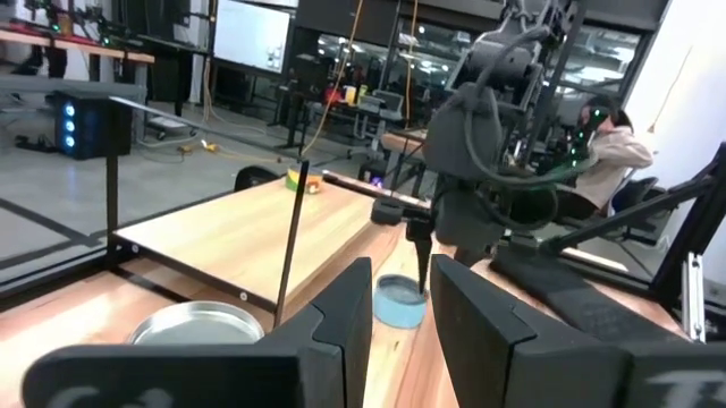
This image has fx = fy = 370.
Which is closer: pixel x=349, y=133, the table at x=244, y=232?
The table at x=244, y=232
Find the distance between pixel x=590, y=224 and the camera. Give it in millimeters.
Roughly 738 mm
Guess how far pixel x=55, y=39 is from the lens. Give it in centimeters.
Roughly 215.1 cm
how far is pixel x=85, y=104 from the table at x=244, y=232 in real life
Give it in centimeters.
Roughly 292.6 cm
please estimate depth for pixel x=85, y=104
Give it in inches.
Roughly 101.7 in
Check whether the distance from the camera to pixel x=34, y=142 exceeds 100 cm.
Yes
